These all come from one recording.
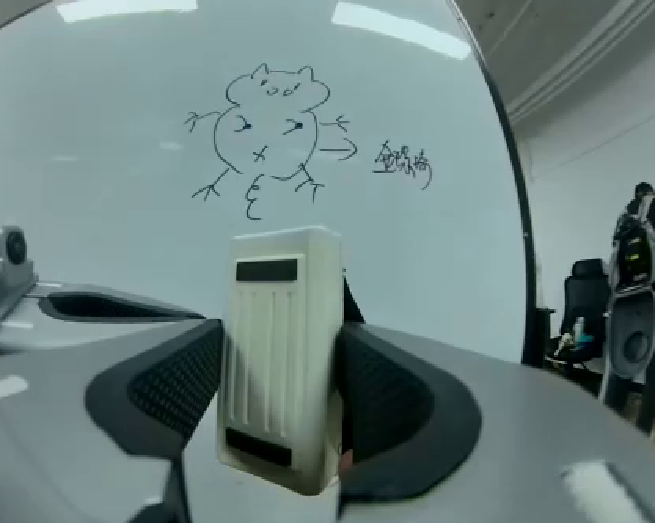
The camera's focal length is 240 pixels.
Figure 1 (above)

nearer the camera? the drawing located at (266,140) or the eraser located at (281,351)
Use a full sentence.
Looking at the drawing located at (266,140) and the eraser located at (281,351), what sits nearer the lens is the eraser.
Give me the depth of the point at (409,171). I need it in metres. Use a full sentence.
Along the camera's viewing axis, the point at (409,171) is 0.228 m out.
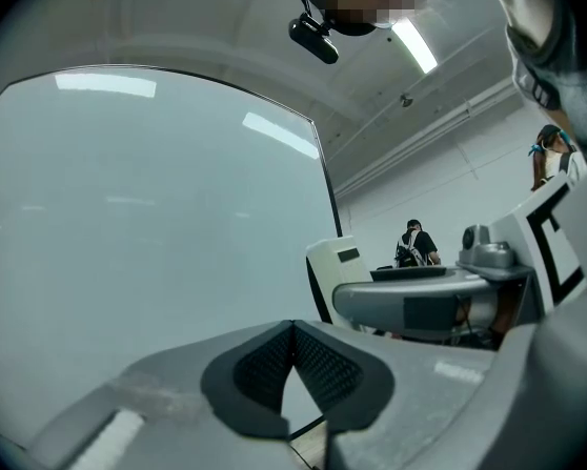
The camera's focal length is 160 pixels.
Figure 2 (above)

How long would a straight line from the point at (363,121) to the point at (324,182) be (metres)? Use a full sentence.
In the real scene, the point at (363,121) and the point at (324,182) are separated by 2.382 m, point to point.
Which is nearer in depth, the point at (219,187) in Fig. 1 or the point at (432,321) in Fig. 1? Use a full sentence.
Depth-wise, of the point at (219,187) in Fig. 1 and the point at (432,321) in Fig. 1, the nearer is the point at (219,187) in Fig. 1.
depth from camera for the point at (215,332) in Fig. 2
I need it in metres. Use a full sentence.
From where the picture was taken, the point at (215,332) in Fig. 2 is about 0.190 m away.
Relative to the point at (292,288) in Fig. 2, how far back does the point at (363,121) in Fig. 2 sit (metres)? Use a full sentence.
Along the optical axis, the point at (363,121) in Fig. 2 is offset behind the point at (292,288) in Fig. 2 by 1.684 m.
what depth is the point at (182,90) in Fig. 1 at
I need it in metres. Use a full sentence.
The point at (182,90) in Fig. 1 sits 0.179 m from the camera.
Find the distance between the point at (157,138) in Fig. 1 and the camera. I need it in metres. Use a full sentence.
Seen from the camera, the point at (157,138) in Fig. 1 lies at a depth of 0.174 m.
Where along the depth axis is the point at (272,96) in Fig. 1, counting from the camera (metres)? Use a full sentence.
The point at (272,96) in Fig. 1 sits 0.200 m from the camera.
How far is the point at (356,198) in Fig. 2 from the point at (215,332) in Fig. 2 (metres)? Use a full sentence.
A string stretched from the point at (356,198) in Fig. 2 to the point at (215,332) in Fig. 2 would measure 3.124 m.
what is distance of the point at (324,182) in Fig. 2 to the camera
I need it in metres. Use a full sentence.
From the look of it, the point at (324,182) in Fig. 2 is 0.426 m from the camera.
